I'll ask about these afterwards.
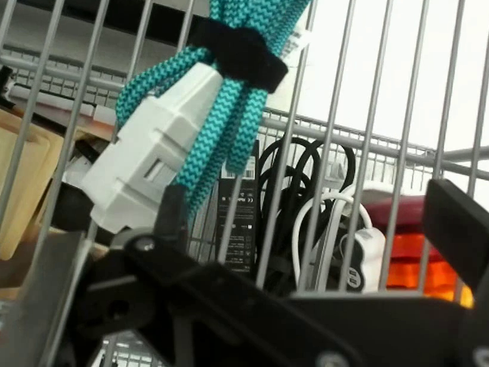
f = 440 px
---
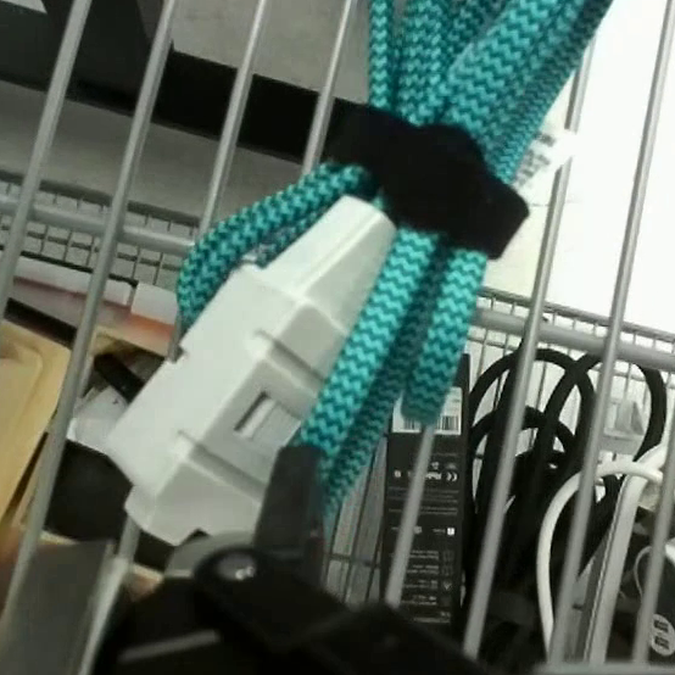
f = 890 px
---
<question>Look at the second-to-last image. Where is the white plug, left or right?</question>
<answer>left</answer>
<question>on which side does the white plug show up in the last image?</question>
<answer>left</answer>
